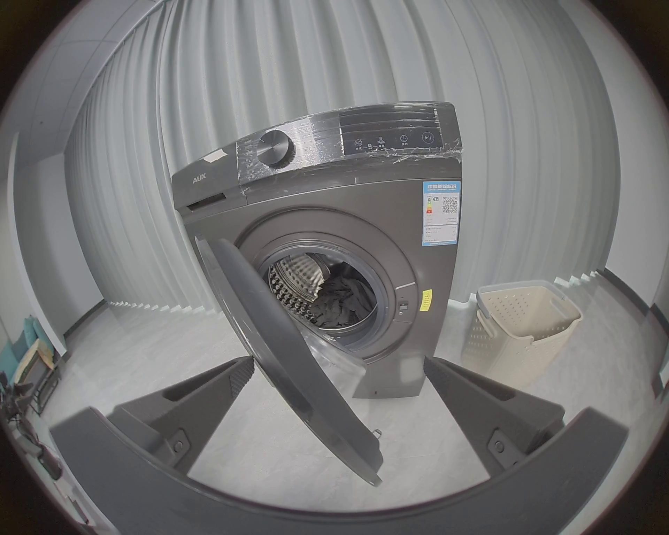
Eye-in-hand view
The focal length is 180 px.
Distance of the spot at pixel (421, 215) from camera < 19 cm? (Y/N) N
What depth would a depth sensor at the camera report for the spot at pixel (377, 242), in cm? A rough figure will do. 32 cm
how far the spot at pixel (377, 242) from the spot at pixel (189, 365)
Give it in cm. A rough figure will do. 121 cm
